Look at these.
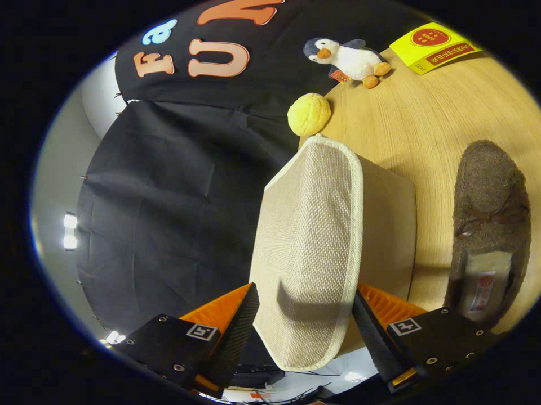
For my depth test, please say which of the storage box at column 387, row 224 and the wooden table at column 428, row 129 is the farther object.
wooden table
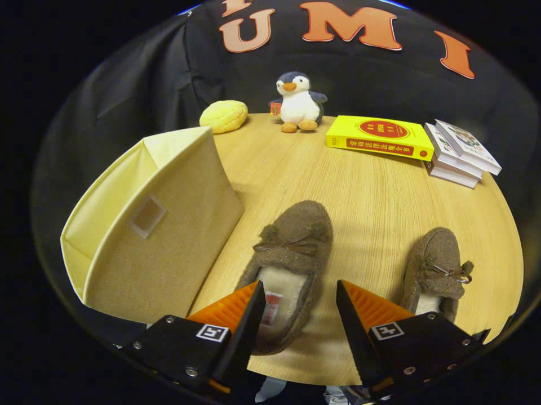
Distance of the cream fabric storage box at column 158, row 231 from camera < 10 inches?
Yes.
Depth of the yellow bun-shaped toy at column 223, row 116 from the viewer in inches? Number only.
21.0
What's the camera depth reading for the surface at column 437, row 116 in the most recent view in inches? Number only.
14.7
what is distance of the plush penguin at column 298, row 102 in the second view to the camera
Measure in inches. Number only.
18.2
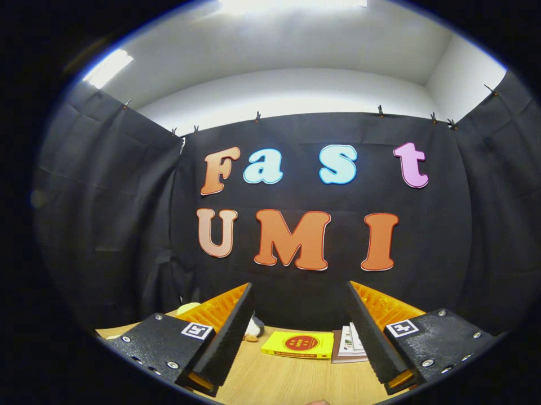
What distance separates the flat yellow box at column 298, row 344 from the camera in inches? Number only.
18.8
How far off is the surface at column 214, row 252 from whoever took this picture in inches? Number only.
40.5
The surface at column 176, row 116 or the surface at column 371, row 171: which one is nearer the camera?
surface at column 371, row 171
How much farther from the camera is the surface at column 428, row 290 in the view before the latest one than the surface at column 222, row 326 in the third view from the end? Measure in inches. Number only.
1.6
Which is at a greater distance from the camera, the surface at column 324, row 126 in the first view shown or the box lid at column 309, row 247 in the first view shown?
surface at column 324, row 126 in the first view shown
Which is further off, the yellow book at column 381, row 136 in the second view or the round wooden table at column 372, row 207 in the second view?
yellow book
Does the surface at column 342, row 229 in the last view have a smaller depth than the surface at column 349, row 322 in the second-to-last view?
No.
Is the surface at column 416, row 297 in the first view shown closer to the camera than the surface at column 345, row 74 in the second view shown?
Yes.
